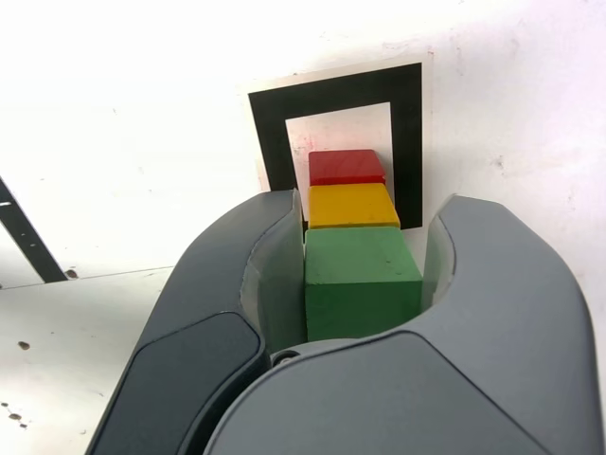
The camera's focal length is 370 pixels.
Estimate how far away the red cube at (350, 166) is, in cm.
20.2
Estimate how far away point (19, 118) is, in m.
0.217
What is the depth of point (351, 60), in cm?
20.1
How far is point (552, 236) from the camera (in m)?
0.259
